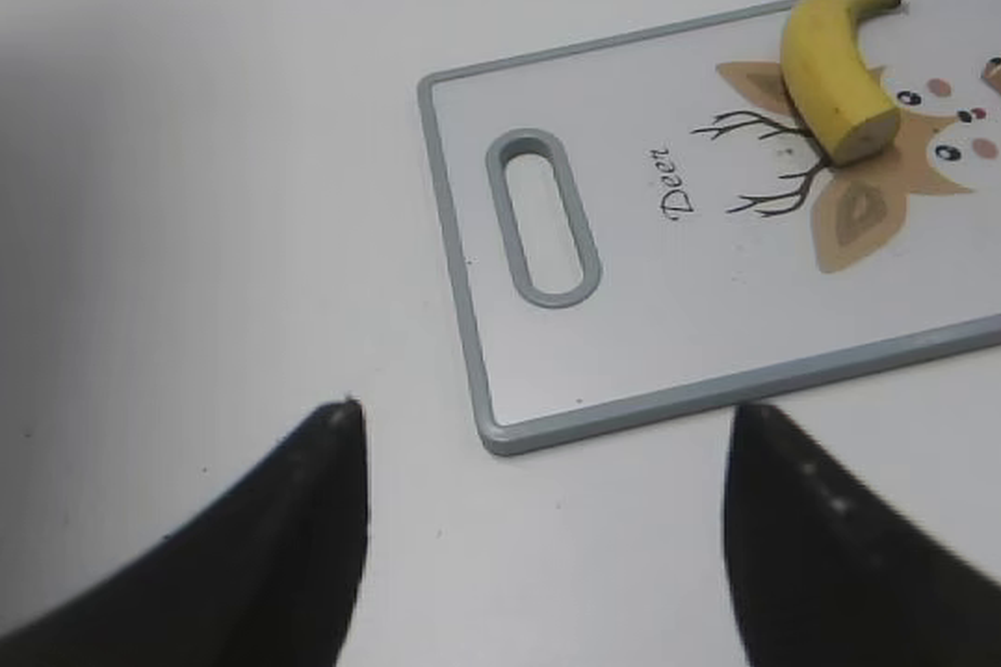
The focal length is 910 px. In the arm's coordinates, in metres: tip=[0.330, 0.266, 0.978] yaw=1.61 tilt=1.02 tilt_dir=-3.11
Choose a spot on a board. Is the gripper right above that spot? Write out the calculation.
Board: at (673, 314)
Spot straight below the gripper: below the image
Gap right in the image ~ 0.061 m
Gap up in the image ~ 0.162 m
Image right, in the arm's axes = (cos(yaw), sin(yaw)) = (cos(1.61), sin(1.61)) = (-0.039, 0.999)
Image up, in the arm's axes = (-sin(yaw), cos(yaw)) = (-0.999, -0.039)
Move = gap right * image right + gap up * image up = 0.061 * (-0.039, 0.999) + 0.162 * (-0.999, -0.039) = (-0.164, 0.055) m
New position = tip + move = (0.330, 0.266) + (-0.164, 0.055) = (0.166, 0.321) m
Length of the move = sqrt((-0.164)**2 + 0.055**2) = 0.173 m
Lined up (within 0.02 m)? 0.173 >= 0.02, so no
